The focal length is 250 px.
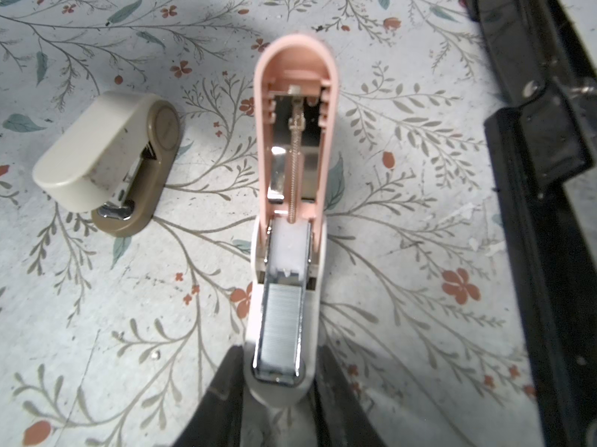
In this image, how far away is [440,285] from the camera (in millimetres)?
110

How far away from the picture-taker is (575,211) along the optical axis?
0.331ft

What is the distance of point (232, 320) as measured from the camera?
105mm

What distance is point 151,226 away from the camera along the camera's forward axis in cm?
12.0

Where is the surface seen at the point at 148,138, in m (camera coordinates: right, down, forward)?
(-0.072, -0.038, 0.114)

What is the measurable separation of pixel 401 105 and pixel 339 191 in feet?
0.207

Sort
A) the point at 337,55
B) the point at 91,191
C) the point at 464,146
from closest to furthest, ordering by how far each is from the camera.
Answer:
the point at 91,191 < the point at 464,146 < the point at 337,55

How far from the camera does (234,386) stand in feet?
0.241

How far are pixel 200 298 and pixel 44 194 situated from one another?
10.8cm

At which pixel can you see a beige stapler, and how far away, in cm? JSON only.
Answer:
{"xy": [90, 155], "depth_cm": 8.9}

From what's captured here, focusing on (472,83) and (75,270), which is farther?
(472,83)

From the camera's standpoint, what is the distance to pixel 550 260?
10.5cm

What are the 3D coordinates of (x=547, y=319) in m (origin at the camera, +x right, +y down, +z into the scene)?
(0.091, 0.033, 0.100)

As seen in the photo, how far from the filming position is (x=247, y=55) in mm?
161

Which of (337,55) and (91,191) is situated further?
(337,55)

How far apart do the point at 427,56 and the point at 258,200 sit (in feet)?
0.441

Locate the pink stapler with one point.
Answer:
(289, 239)

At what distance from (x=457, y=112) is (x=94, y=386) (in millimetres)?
211

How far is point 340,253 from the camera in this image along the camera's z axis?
11.5 centimetres
